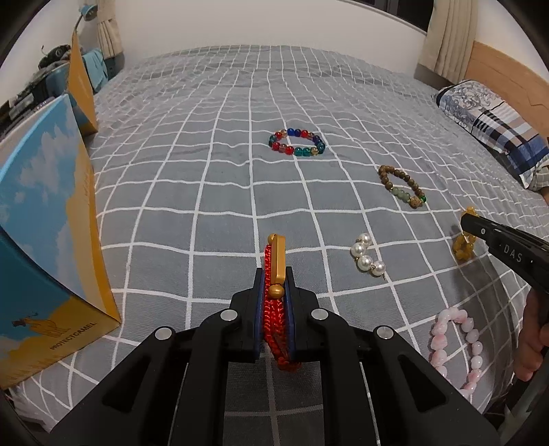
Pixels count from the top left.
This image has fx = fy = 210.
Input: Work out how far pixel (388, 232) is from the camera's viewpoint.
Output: 169 millimetres
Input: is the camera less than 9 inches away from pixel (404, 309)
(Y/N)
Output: Y
